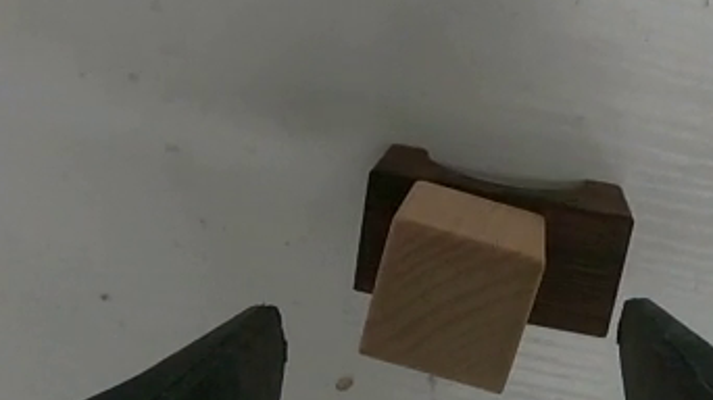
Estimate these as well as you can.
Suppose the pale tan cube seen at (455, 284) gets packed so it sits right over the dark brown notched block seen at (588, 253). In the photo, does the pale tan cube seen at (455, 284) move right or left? right
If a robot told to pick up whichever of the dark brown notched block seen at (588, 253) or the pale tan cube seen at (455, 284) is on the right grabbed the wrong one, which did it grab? the pale tan cube
